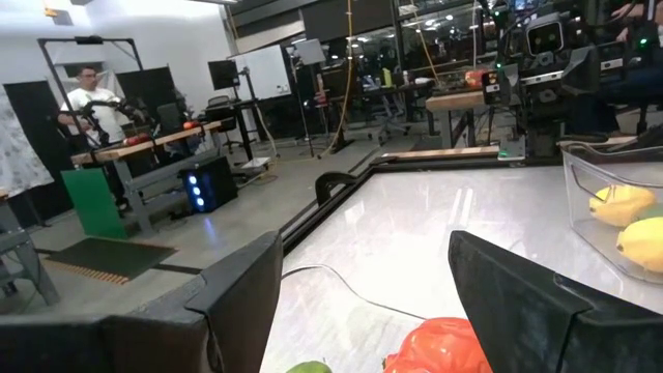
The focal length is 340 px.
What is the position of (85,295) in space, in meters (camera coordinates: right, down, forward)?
(-1.669, 0.710, 2.218)

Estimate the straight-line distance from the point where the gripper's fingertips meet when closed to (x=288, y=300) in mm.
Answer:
349

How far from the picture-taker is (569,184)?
0.560 m

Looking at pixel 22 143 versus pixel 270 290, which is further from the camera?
pixel 22 143

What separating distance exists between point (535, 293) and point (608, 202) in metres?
0.455

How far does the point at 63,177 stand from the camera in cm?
303.6

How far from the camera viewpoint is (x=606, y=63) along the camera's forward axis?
479 millimetres

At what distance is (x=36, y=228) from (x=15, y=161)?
2.647 ft

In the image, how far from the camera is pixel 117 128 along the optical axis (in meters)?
3.020

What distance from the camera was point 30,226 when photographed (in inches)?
141.89

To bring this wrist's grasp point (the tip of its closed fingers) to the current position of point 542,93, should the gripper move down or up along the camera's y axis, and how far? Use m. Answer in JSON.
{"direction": "up", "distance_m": 0.172}

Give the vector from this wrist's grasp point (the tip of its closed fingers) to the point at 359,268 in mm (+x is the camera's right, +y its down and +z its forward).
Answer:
(25, 90, 354)

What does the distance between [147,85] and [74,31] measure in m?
0.847

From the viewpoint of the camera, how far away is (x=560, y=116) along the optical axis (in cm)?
61.3

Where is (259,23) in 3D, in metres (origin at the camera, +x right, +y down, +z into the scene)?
(-1.126, -2.485, 4.979)

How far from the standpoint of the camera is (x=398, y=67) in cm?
431.4

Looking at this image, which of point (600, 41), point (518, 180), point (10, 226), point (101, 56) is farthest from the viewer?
point (101, 56)

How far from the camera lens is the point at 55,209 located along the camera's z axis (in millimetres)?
3826

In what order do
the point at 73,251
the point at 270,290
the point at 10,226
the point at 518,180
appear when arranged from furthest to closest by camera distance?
1. the point at 73,251
2. the point at 10,226
3. the point at 518,180
4. the point at 270,290

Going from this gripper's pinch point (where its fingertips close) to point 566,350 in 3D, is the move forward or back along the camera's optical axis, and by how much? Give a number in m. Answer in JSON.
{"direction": "back", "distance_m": 0.050}

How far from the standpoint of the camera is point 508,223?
0.495m

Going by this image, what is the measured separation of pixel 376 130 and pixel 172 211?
303.7 centimetres

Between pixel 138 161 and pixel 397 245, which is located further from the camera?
pixel 138 161

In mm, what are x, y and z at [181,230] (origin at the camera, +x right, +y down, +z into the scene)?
(-1381, 368, 3015)

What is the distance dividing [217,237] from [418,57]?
10.769ft

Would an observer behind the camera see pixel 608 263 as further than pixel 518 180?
No

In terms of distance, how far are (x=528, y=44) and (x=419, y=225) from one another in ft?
1.109
